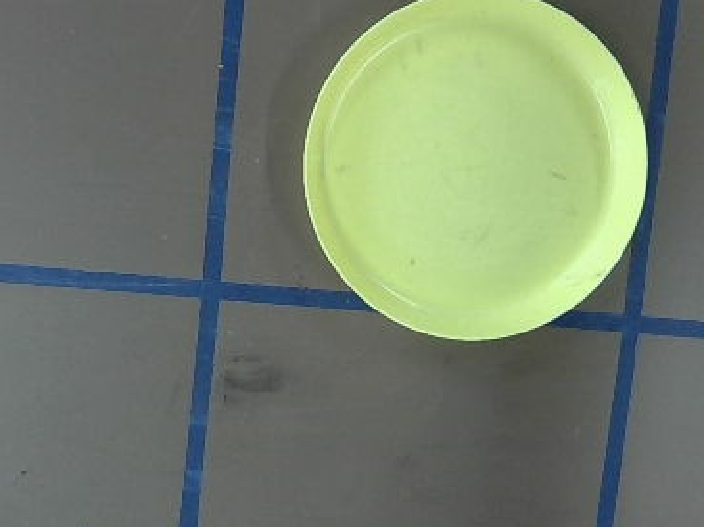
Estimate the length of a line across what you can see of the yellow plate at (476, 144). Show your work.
Actual span ~ 18.3 cm
Edge pixels: (305, 163), (645, 163)
Span in the image = 645 - 305 = 340 px
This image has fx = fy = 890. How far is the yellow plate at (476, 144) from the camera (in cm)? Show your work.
Depth = focal length * actual span / span in the image = 890 * 18.3 / 340 = 47.9 cm
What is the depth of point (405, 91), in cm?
47.3
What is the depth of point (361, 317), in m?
0.49
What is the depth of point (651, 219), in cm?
49.4
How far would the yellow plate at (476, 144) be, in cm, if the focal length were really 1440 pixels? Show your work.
Depth = focal length * actual span / span in the image = 1440 * 18.3 / 340 = 77.5 cm
